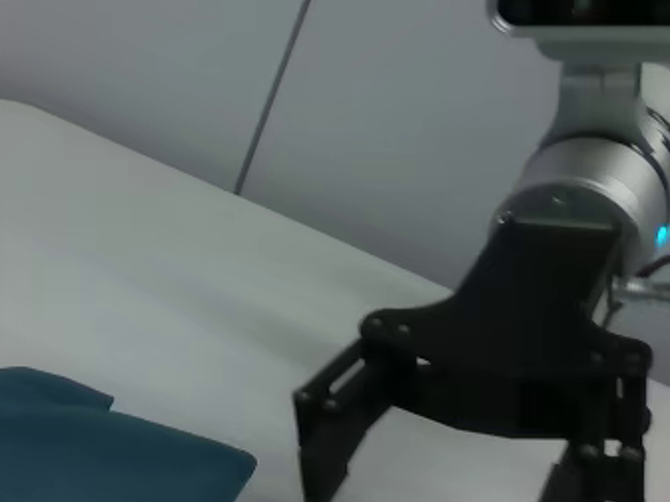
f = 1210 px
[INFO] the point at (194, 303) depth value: 69.2 cm
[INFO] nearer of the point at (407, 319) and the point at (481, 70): the point at (407, 319)
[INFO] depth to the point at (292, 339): 69.5 cm
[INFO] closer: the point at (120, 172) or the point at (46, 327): the point at (46, 327)
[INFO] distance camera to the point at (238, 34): 94.6 cm
